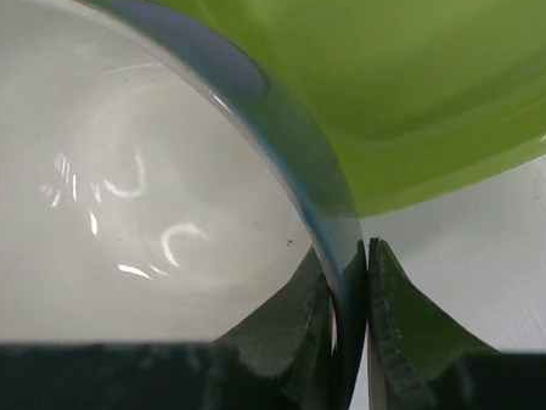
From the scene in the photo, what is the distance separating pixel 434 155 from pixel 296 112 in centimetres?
15.3

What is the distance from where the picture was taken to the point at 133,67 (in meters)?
0.168

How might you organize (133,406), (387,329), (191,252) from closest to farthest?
(133,406) → (387,329) → (191,252)

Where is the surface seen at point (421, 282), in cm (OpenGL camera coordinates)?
(9.1, -4.8, -31.3)

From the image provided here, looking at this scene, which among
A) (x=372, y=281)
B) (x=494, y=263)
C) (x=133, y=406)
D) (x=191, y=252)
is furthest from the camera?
(x=494, y=263)

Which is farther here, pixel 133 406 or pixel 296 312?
pixel 296 312

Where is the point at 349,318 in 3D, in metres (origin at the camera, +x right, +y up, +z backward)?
(0.016, -0.023, -0.109)

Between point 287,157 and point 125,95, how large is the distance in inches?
3.49

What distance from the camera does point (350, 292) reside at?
0.363ft

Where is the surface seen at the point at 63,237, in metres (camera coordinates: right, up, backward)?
(-0.069, -0.011, -0.191)

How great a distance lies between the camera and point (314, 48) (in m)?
0.313

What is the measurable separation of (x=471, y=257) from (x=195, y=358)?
11.43 inches

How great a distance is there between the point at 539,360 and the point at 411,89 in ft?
0.920

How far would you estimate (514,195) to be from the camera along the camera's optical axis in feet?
0.925

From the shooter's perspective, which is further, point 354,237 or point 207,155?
point 207,155

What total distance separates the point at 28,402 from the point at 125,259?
0.162 meters

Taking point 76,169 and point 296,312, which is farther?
point 76,169

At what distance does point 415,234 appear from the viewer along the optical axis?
30.9 cm

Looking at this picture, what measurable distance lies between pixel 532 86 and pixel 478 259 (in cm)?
10.3

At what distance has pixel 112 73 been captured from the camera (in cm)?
17.0

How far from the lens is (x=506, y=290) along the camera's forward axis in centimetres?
29.2

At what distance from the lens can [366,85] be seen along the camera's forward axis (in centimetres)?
30.4

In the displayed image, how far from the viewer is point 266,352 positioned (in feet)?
0.245
